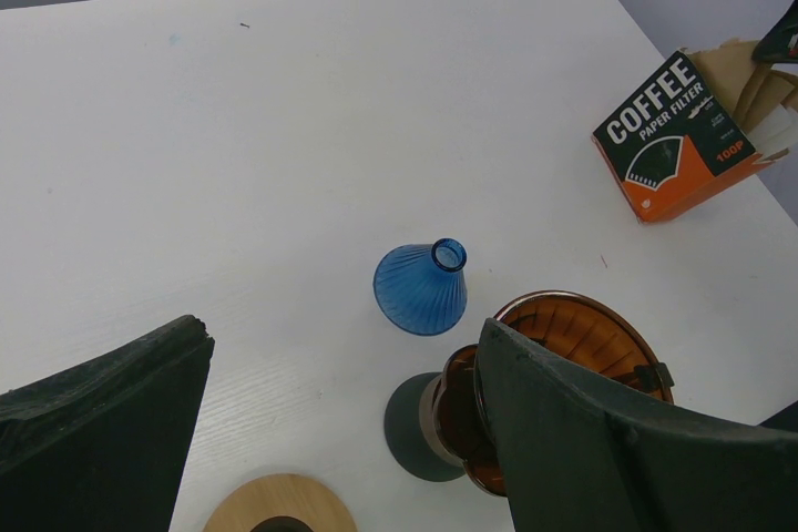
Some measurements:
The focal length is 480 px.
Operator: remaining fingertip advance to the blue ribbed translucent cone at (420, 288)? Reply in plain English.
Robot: In the gripper's forward direction, the gap from the tips to the blue ribbed translucent cone at (420, 288) measures 0.177 meters.
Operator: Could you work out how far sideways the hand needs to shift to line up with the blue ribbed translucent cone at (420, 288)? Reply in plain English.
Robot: The left-right offset of the blue ribbed translucent cone at (420, 288) with respect to the end effector is 0.059 meters right.
